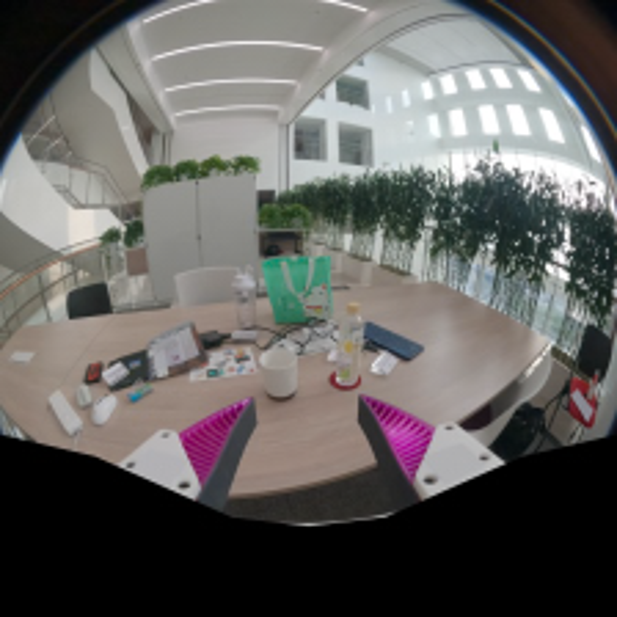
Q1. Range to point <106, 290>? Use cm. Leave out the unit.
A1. 127.6

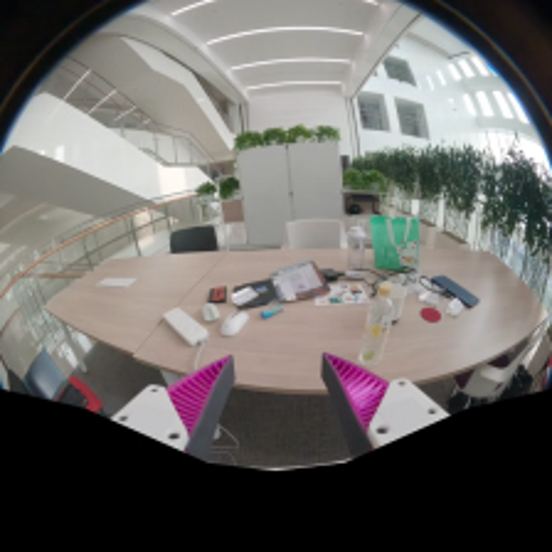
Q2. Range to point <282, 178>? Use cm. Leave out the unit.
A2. 311.0

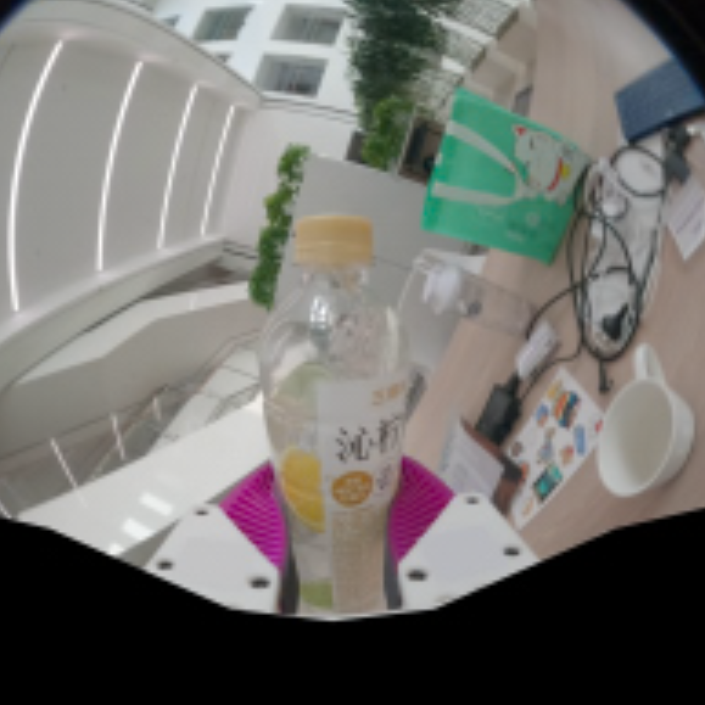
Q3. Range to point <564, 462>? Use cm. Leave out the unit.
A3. 33.3

